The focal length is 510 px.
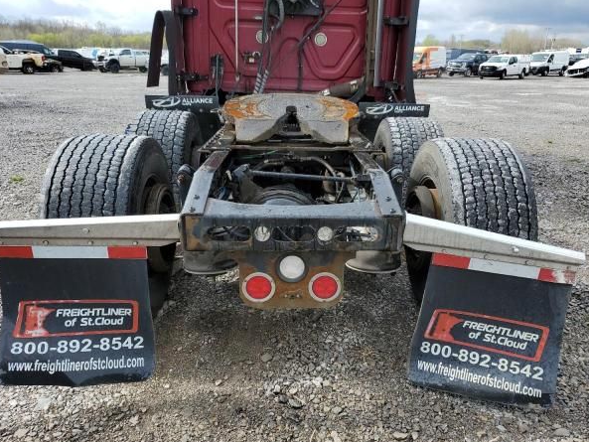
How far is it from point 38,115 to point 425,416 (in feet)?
38.0

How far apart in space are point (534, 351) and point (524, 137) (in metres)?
8.00

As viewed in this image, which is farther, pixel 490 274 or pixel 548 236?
pixel 548 236

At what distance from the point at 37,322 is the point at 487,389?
1.95m

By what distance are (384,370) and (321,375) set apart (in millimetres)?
315

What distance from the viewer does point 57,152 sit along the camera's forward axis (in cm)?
262

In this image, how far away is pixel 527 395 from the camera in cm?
214

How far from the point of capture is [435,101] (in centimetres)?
1638

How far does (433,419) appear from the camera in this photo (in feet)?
7.11

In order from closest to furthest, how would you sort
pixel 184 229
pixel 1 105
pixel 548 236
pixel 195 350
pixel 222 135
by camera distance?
1. pixel 184 229
2. pixel 195 350
3. pixel 222 135
4. pixel 548 236
5. pixel 1 105

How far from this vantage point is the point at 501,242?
1980mm

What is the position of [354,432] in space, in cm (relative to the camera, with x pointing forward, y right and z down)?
(209, 25, 87)

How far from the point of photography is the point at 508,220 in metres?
2.41

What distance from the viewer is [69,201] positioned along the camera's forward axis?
2438 mm

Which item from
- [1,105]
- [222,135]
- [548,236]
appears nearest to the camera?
[222,135]

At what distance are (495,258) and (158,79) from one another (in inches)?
161

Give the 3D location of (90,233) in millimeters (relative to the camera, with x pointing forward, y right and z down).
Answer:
(2023, -814, 52)

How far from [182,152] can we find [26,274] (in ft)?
6.60

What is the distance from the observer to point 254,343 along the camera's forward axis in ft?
8.79

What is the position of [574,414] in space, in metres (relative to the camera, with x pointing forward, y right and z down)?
(2.20, 1.21, 0.84)

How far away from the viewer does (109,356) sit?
2.18m

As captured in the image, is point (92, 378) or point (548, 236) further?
point (548, 236)

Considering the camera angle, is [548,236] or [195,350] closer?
[195,350]
